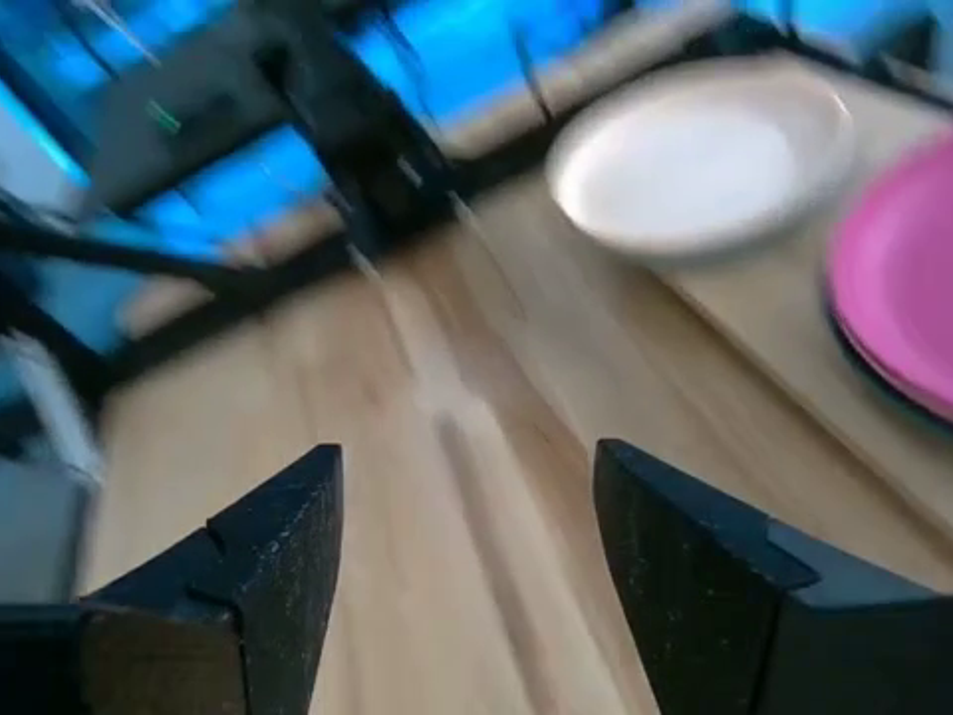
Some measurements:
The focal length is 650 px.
the dark plate at column 868, row 356 forward separation from fingertips along the gripper's axis - 169 millimeters
